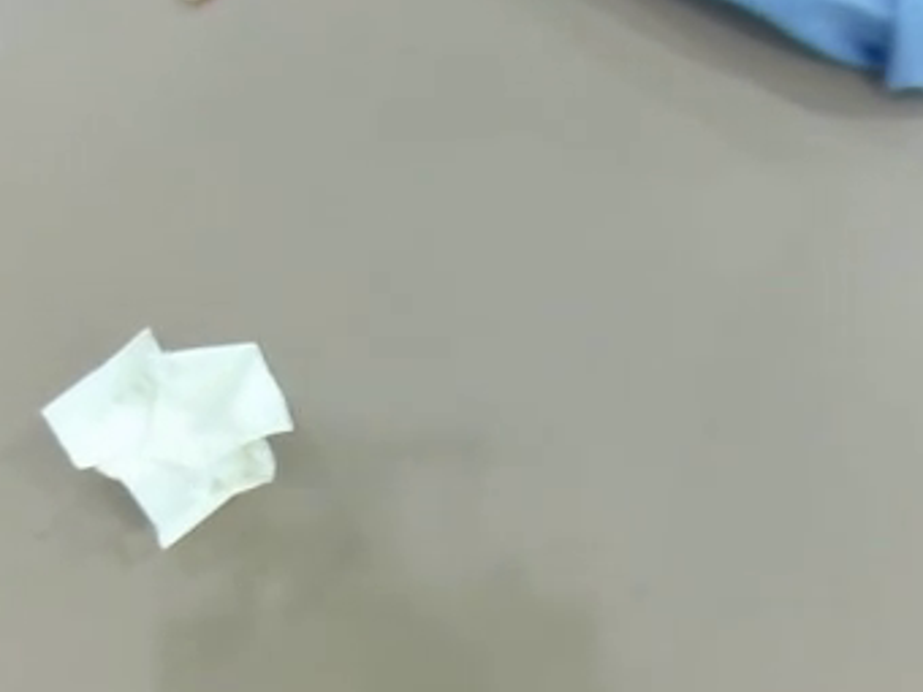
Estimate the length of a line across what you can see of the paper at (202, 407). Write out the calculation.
True span ≈ 7.0 cm
Edge pixels: (114, 476), (265, 360)
Apparent span = sqrt((265 - 114)^2 + (476 - 360)^2) = 190 px
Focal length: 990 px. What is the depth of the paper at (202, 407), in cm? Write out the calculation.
Distance from the camera = focal length * true span / apparent span = 990 * 7.0 / 190 = 36.5 cm
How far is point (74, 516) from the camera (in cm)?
37.2
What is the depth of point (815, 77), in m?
0.406
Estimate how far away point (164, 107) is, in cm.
39.1
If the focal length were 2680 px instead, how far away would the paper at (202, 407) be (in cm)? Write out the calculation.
Distance from the camera = focal length * true span / apparent span = 2680 * 7.0 / 190 = 98.7 cm
